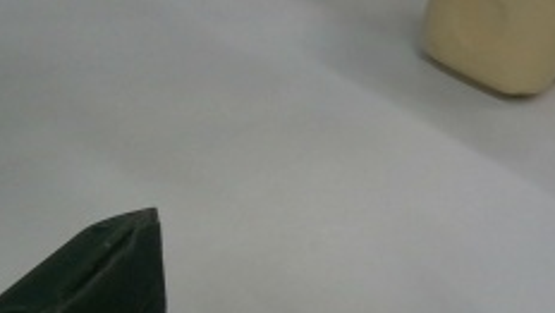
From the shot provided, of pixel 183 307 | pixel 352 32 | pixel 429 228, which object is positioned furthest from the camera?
pixel 352 32

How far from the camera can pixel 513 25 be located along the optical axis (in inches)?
9.94

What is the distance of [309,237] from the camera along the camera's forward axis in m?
0.21

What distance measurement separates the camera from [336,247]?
8.30 inches

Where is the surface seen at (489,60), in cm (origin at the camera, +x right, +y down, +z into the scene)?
(11.3, -5.1, 27.2)

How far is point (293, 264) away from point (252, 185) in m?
0.05

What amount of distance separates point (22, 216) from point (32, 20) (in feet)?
0.57

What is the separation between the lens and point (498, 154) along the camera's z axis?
24.9 cm

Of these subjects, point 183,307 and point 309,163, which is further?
point 309,163

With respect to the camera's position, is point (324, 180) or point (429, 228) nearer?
point (429, 228)

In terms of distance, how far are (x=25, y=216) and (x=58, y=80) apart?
4.01 inches

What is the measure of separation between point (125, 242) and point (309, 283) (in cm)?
12.8

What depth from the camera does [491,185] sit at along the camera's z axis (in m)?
0.23

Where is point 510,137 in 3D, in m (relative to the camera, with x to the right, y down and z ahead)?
(0.120, -0.010, 0.258)

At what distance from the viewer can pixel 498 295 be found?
0.19m

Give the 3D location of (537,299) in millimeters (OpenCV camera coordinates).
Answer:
(100, 55, 186)

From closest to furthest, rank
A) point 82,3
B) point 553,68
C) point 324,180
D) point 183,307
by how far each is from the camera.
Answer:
point 183,307 → point 324,180 → point 553,68 → point 82,3

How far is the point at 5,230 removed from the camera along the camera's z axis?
225 millimetres

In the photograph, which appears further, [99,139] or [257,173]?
[99,139]

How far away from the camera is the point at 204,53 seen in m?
0.32

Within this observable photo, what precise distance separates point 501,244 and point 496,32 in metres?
0.12

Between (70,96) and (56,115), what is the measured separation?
17 millimetres

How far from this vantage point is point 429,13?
0.29m
